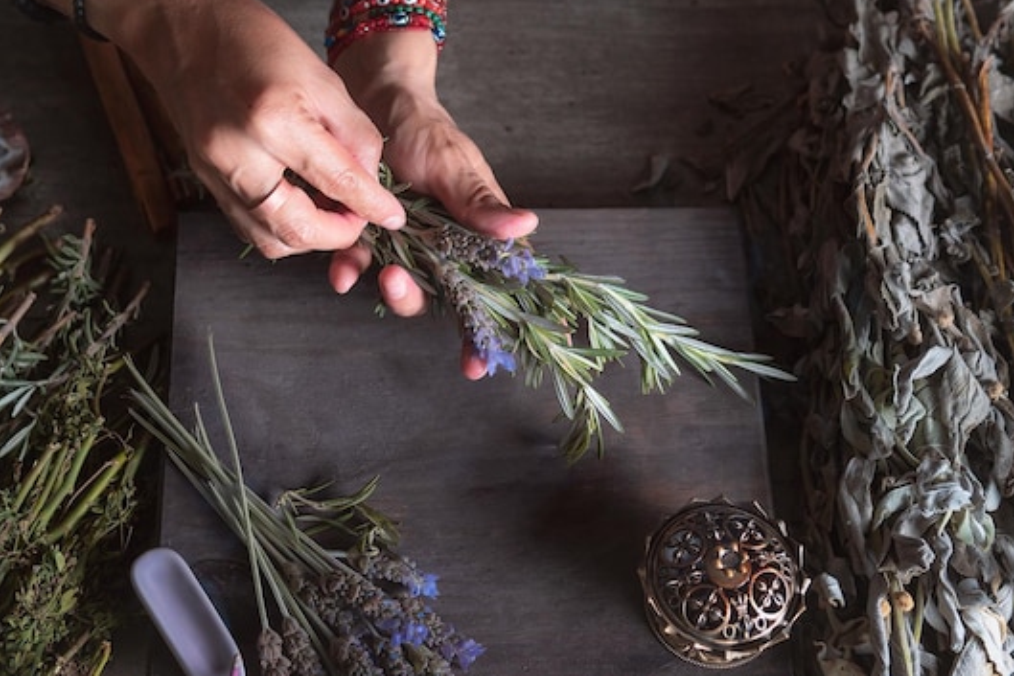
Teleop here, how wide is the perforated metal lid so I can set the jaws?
Approximately 7cm

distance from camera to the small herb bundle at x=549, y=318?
Approximately 83cm

